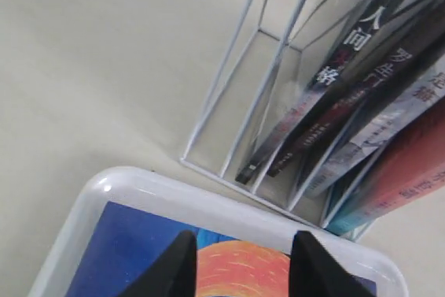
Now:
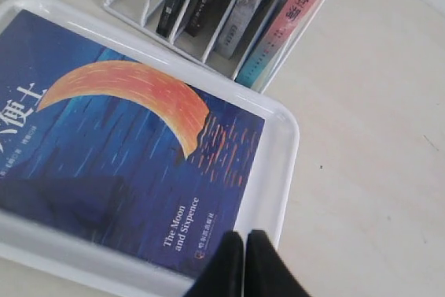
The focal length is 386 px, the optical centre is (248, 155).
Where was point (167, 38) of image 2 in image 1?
[248, 187]
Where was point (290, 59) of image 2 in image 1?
hidden
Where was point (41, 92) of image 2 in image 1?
out of view
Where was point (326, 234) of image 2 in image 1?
out of view
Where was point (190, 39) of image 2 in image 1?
[269, 181]
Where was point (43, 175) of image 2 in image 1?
out of view
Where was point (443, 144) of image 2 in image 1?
out of view
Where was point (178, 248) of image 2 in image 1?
out of view
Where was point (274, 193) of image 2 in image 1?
out of view
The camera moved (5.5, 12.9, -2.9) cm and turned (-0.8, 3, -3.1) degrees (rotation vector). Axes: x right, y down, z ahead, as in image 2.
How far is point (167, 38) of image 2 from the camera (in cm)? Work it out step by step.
Match in image 1: (248, 187)
Lens distortion: small
Without the rotation = (248, 187) rotated by (0.8, -3, 3.1) degrees = (226, 181)
Shift in y = 181 - 38 = 143 px
Pixels from centre = 181 - 155 = 26 px
Depth = (focal length * move down - pixels from centre * move ahead) / shift = (386 * 12.9 - 26 * (-2.9)) / 143 = (4979.4 - (-75.4)) / 143 = 5054.8 / 143 = 35.3 cm
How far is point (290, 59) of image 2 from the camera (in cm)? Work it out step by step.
Match in image 1: hidden, so can't triangulate
Estimated depth: about 40.6 cm
